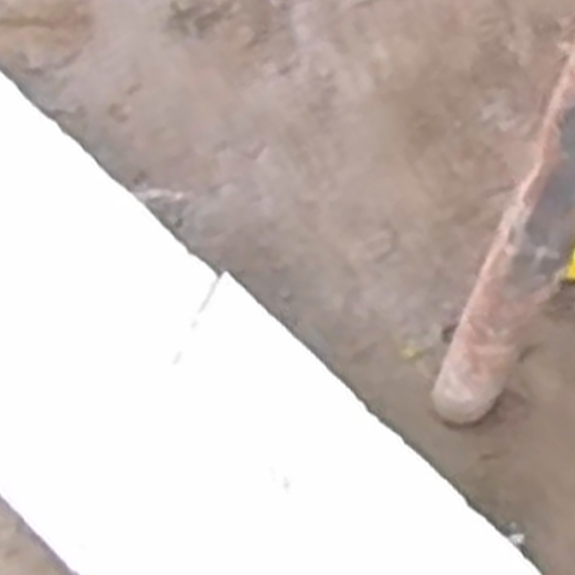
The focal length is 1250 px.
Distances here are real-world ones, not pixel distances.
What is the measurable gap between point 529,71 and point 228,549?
47.2cm

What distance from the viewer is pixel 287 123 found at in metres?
0.974

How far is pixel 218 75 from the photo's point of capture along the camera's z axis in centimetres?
100.3

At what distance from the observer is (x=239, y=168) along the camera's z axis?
0.970 m

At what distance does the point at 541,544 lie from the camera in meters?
0.823

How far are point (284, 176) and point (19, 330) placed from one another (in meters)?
0.246

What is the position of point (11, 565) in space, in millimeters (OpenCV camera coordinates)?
(-186, 187, 831)

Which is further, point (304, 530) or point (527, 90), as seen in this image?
point (527, 90)

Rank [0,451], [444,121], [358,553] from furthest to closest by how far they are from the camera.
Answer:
[444,121]
[0,451]
[358,553]

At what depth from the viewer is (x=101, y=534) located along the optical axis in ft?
2.490

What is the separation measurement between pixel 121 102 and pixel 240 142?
0.330ft

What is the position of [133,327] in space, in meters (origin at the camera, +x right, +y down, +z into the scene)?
(-0.101, 0.026, 0.818)

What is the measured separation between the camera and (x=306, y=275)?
3.095 ft

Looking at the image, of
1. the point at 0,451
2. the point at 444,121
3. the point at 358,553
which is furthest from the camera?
the point at 444,121

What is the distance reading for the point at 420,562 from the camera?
747 millimetres

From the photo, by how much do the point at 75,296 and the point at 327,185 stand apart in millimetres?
226

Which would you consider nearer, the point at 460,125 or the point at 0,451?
the point at 0,451

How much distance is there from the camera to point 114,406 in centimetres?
79.5

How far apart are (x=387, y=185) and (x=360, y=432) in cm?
25.0

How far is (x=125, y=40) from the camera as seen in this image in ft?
3.321

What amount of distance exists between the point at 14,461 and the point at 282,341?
194 millimetres

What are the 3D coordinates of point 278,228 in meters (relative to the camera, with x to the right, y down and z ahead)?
(-0.007, -0.045, 0.955)

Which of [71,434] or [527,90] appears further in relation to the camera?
[527,90]
